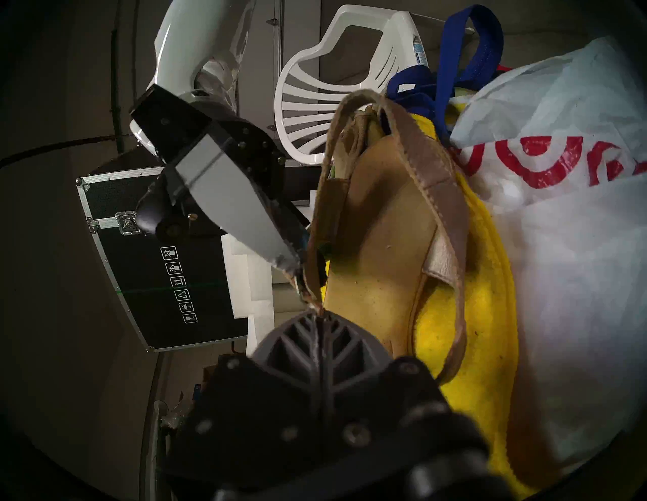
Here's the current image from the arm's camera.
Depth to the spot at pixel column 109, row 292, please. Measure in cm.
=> 288.9 cm
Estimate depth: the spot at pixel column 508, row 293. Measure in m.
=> 0.096 m
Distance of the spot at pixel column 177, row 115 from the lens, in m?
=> 0.118 m
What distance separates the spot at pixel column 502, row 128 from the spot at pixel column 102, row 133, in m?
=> 3.506 m
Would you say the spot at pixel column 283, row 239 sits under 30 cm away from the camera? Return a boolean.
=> true
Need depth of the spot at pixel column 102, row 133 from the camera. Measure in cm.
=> 224.1 cm
